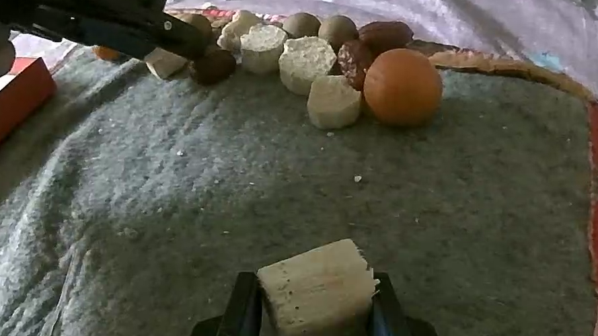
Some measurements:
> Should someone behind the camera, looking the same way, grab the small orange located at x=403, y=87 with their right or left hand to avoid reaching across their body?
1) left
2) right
2
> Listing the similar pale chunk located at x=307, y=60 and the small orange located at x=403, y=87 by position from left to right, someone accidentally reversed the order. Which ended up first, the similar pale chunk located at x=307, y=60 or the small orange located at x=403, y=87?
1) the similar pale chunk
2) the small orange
2
